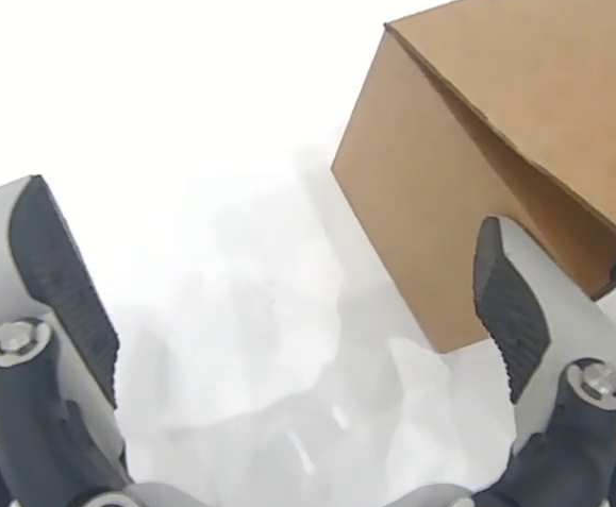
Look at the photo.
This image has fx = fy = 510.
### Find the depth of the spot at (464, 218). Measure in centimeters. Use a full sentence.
Seen from the camera, the spot at (464, 218) lies at a depth of 13.9 centimeters.

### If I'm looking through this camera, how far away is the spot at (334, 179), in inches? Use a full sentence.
From the lens, the spot at (334, 179) is about 7.6 inches away.

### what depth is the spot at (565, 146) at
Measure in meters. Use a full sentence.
The camera is separated from the spot at (565, 146) by 0.110 meters.

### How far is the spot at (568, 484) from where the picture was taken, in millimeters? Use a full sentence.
The range from the camera to the spot at (568, 484) is 66 millimeters.

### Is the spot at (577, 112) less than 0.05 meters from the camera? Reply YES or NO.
NO.

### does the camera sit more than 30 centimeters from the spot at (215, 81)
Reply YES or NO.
NO.

